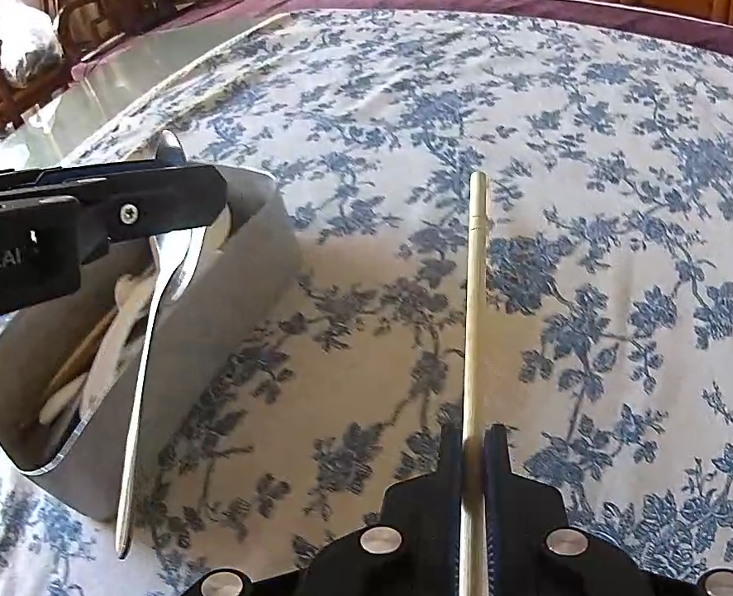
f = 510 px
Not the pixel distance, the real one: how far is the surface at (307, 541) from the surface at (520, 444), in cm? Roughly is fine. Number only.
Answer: 10
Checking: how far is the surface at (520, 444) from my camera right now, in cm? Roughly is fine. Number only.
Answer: 21
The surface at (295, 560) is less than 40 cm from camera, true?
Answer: yes
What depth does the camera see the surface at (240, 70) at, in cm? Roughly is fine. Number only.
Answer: 60
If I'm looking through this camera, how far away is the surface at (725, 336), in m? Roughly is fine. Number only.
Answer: 0.22
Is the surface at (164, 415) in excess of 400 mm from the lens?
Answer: no
